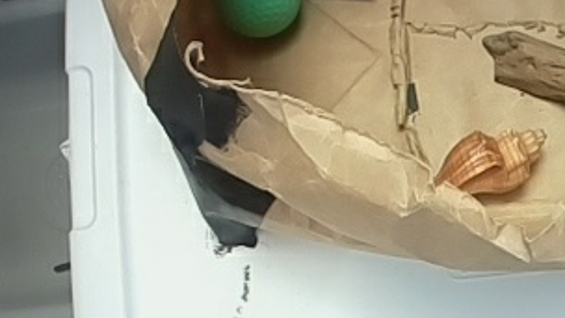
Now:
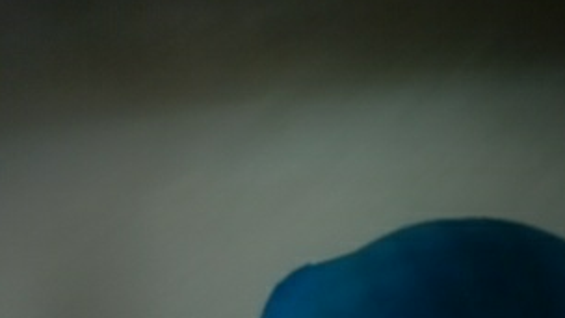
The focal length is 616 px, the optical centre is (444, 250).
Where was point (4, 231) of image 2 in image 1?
out of view
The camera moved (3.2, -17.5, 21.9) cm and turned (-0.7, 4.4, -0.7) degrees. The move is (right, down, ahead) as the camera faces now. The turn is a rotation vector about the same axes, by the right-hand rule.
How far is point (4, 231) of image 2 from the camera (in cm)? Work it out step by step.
In image 1: out of view, so can't triangulate
Estimated depth ~ 8.9 cm
